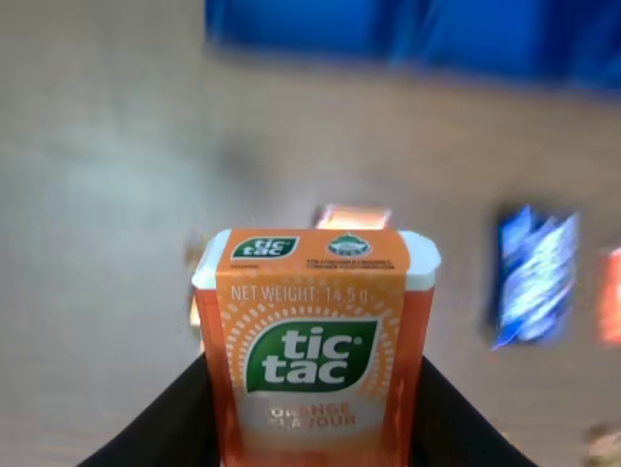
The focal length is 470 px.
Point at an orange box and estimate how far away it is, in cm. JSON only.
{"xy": [316, 294], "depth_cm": 6.9}
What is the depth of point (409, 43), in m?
0.266
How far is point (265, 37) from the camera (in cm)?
25.3
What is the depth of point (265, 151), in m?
0.260
